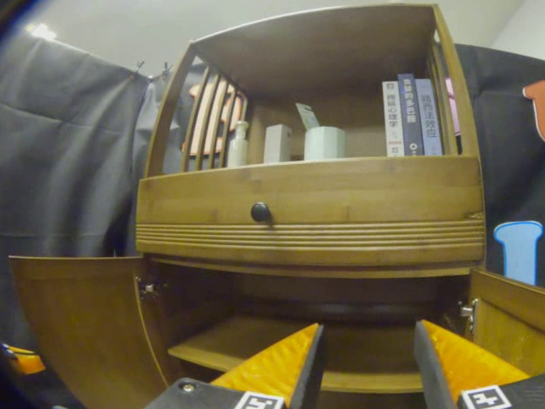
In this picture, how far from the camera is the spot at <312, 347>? approx. 0.120m
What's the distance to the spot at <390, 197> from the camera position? approx. 0.215m
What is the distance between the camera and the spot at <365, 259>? approx. 0.216m
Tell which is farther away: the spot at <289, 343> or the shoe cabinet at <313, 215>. the shoe cabinet at <313, 215>
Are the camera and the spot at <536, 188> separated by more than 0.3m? yes
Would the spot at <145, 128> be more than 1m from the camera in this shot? no
